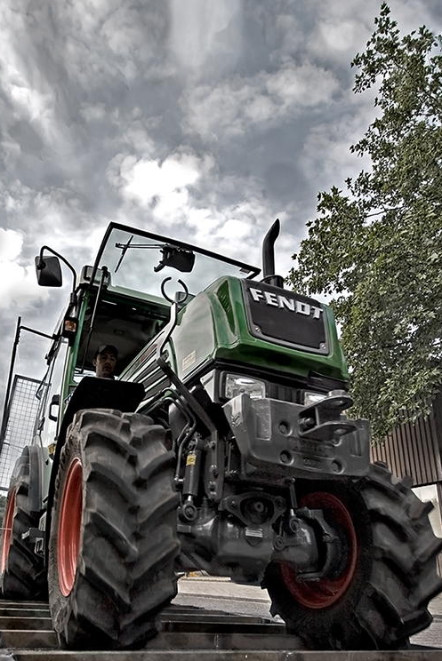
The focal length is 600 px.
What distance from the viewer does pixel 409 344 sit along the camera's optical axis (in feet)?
30.9

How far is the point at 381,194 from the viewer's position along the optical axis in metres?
11.7

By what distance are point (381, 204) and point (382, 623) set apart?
32.3ft

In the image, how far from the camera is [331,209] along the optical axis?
12309 millimetres

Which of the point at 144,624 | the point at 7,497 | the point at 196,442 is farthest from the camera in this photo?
the point at 7,497

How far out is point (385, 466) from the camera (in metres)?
3.50

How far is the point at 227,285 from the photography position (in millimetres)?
3407

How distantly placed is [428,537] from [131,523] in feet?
5.36

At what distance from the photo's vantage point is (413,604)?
9.96 feet

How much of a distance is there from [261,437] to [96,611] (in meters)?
1.03

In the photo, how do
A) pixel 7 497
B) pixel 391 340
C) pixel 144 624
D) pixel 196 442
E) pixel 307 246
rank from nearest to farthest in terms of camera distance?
pixel 144 624, pixel 196 442, pixel 7 497, pixel 391 340, pixel 307 246

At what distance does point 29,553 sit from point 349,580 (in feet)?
9.65

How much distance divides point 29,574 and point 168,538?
2.99 metres

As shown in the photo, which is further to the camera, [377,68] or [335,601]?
[377,68]

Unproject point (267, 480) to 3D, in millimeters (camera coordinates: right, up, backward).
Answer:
(233, -755, -3021)

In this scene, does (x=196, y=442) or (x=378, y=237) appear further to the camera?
(x=378, y=237)

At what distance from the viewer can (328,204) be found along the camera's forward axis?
12271mm

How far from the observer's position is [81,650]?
8.16ft

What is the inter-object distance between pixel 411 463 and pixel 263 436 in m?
13.5

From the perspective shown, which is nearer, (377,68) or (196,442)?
(196,442)

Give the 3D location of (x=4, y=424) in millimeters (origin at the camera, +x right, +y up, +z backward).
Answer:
(-2399, -1038, -6598)

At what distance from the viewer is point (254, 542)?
2.99 meters

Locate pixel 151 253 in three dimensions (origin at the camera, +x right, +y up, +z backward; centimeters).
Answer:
(-53, 59, -460)
